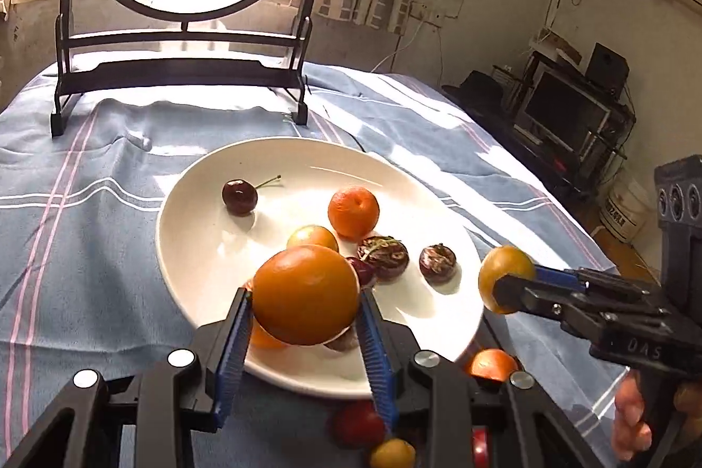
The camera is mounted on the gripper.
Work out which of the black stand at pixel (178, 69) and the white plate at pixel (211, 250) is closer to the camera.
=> The white plate.
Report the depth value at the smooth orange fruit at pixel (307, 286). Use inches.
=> ~4.0 in.
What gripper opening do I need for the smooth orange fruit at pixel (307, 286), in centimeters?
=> ~3.6 cm.
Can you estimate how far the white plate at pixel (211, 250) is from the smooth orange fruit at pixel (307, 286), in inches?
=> ~5.8 in.
